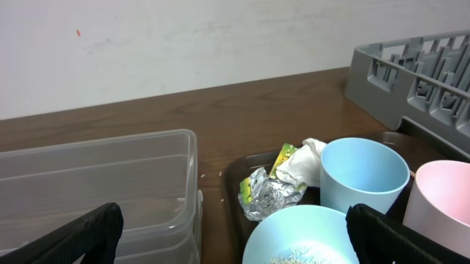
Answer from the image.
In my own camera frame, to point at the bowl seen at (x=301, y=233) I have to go down.
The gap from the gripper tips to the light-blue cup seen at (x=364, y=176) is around 21.2 centimetres.
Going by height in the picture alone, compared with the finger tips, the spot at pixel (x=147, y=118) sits higher.
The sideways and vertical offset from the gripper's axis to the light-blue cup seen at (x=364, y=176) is 13.8 centimetres to the right and 8.3 centimetres down.
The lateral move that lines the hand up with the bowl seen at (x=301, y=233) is 6.2 centimetres to the right.
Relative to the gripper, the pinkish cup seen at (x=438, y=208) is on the right.
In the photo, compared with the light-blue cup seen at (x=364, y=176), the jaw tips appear lower.
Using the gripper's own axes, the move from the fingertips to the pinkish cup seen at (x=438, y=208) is 15.0 centimetres to the right, 5.6 centimetres down and 6.2 centimetres forward.
